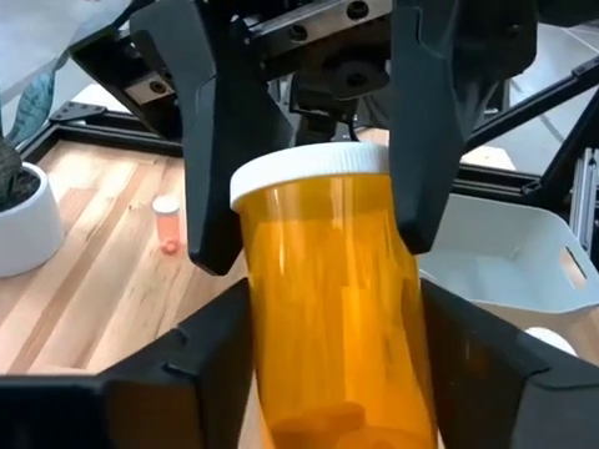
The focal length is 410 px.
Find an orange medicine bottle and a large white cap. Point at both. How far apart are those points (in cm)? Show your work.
Orange medicine bottle: pixel (342, 363), depth ≈ 7.7 cm
Large white cap: pixel (337, 157), depth ≈ 8.3 cm
Difference across the image ≈ 4.0 cm
Depth difference = 8.3 - 7.7 = 0.6 cm
Distance = √(difference across the image² + depth difference²) = √(4.0² + 0.6²) = 4.0 cm
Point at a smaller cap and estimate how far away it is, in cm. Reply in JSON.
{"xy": [165, 203], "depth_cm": 41.5}
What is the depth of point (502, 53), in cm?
13.7
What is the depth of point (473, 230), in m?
0.489
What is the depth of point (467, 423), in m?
0.074
